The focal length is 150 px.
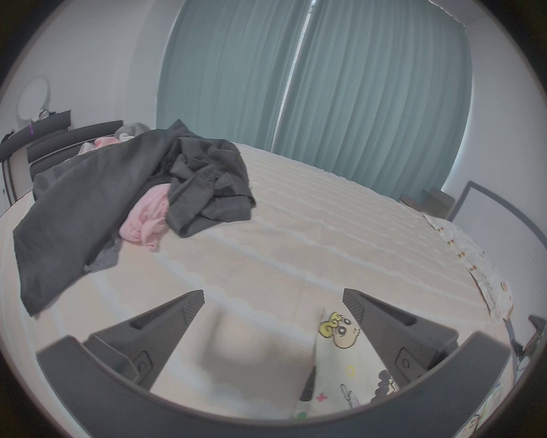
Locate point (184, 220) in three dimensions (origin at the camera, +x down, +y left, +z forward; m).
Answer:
(0.002, 0.129, 0.195)

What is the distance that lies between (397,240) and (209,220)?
0.480m

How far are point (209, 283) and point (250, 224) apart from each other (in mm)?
126

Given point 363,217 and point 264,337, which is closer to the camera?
point 264,337

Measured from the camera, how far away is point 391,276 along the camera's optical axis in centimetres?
21.3

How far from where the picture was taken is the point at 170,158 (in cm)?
19.5

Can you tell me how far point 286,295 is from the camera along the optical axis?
6.13 inches

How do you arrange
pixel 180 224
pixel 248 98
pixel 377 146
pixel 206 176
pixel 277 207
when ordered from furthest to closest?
pixel 248 98 → pixel 377 146 → pixel 277 207 → pixel 206 176 → pixel 180 224

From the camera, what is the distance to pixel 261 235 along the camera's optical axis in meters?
0.232

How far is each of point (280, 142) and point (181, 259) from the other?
1.279m

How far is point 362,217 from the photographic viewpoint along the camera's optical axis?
403 mm

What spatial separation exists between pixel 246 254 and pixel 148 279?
123mm

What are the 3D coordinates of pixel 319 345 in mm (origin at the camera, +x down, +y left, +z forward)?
(117, -44, 107)

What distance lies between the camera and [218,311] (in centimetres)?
12.4

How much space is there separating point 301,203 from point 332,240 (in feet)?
0.450

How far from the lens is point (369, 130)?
3.056ft

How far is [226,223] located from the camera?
0.238m

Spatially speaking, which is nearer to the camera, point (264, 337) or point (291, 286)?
point (264, 337)

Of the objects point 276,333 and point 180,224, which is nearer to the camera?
point 276,333

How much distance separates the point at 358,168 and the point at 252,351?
1.365 m

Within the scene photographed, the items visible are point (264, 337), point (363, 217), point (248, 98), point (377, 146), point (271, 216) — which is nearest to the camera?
point (264, 337)

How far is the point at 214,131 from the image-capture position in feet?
4.346

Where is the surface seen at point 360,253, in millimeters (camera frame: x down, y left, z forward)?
(66, -168, 252)
